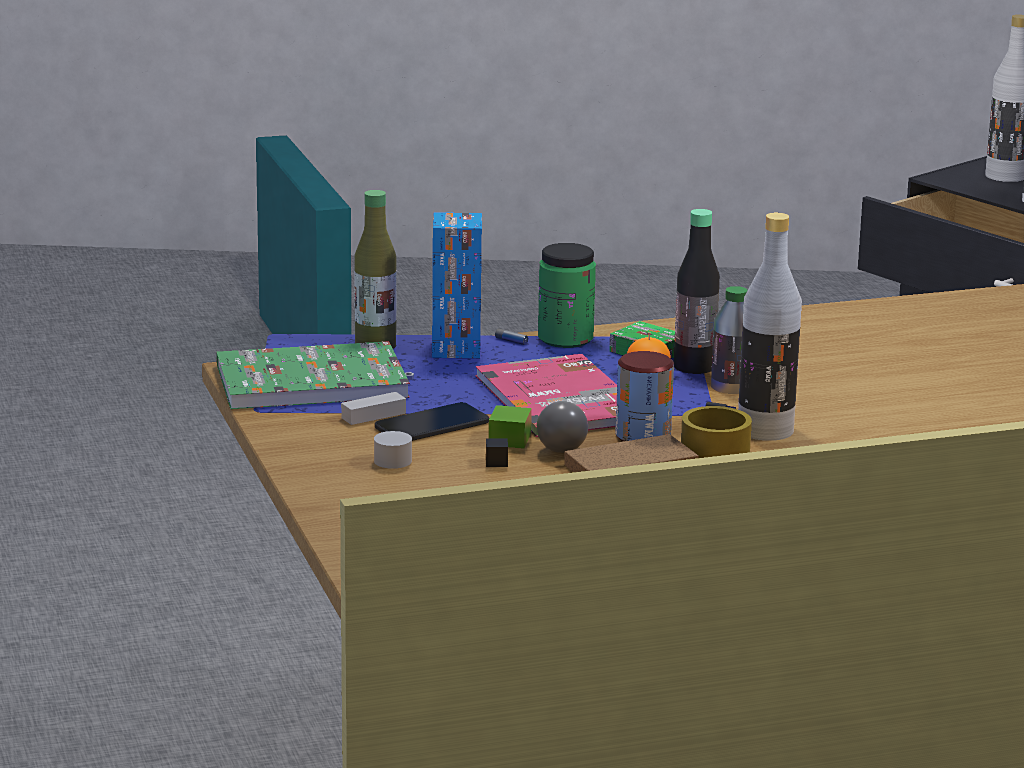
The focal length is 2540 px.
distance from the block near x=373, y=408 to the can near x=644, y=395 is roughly 1.2 feet
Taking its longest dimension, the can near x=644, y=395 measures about 0.4 feet.
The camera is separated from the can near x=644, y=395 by 10.9 feet.
